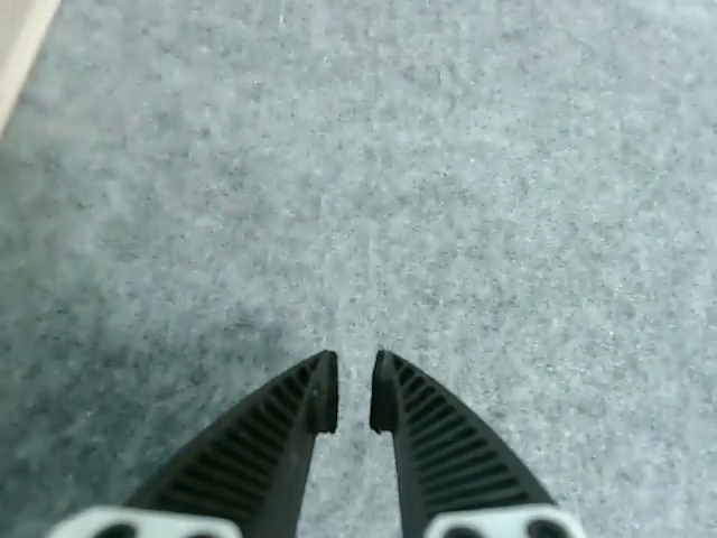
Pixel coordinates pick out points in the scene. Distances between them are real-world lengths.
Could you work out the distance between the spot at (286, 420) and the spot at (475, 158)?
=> about 14.5 centimeters
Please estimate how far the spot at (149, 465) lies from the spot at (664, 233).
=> about 21.3 centimeters
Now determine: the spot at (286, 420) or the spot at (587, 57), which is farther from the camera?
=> the spot at (587, 57)
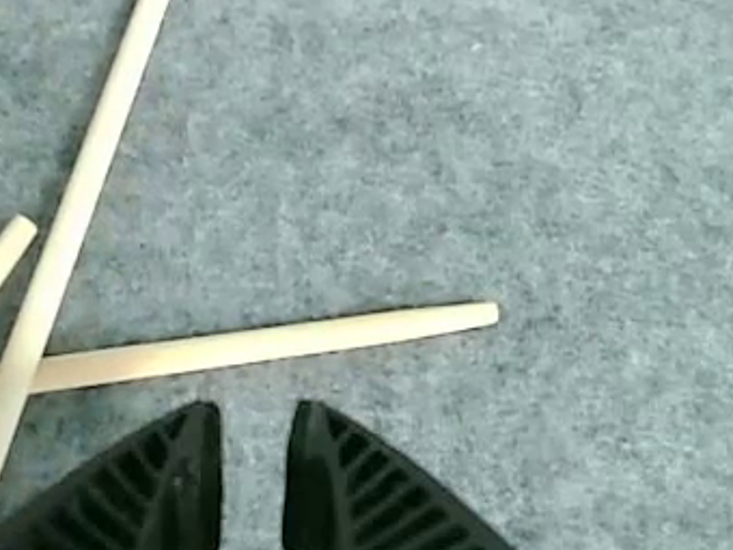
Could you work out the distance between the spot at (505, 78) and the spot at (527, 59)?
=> about 0.8 centimeters
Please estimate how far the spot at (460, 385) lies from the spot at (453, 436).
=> about 1.0 centimeters
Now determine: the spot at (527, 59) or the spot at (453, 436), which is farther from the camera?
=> the spot at (527, 59)
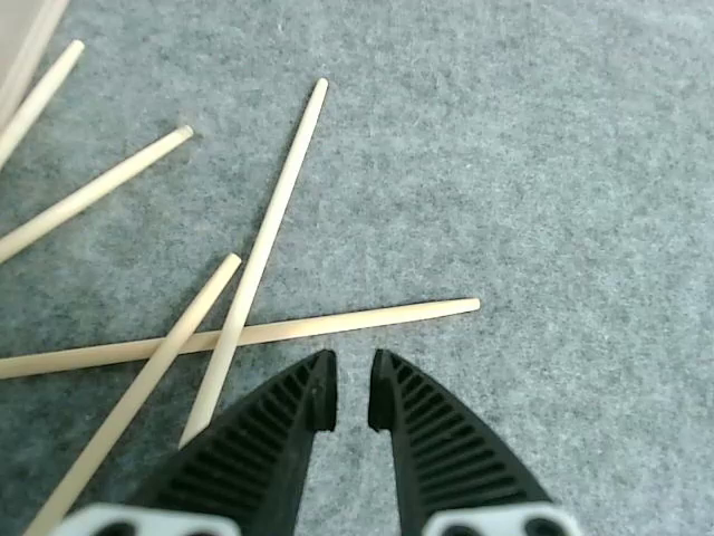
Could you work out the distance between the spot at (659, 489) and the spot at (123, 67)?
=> about 24.4 centimeters
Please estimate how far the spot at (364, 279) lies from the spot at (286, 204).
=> about 3.9 centimeters
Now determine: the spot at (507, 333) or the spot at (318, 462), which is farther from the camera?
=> the spot at (507, 333)
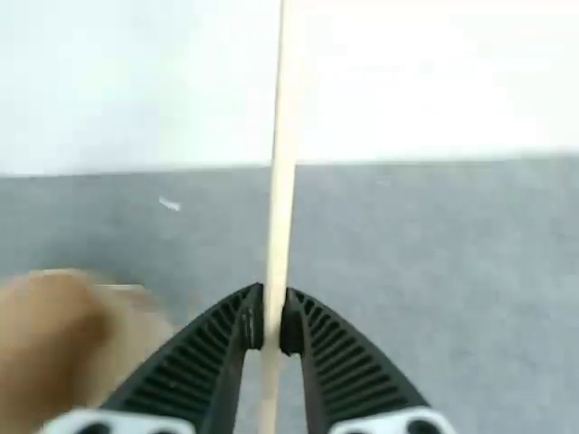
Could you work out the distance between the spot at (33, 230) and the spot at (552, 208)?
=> about 50.9 centimeters
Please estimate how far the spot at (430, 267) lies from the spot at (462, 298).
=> about 3.7 centimeters
